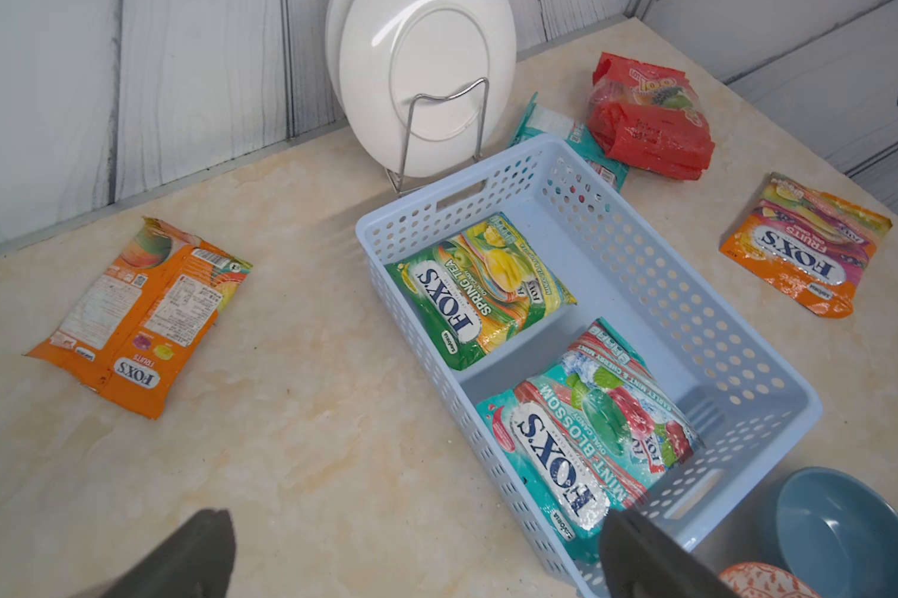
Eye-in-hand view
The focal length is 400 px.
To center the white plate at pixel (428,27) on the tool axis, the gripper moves 0.023 m to the right and 0.126 m up.
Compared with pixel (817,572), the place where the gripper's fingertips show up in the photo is higher.
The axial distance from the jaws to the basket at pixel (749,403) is 0.219 m.
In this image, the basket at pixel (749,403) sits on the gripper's right.
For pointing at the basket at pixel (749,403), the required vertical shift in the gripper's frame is down.
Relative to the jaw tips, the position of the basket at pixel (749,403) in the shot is higher.
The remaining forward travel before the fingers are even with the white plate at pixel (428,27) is 0.360 m.
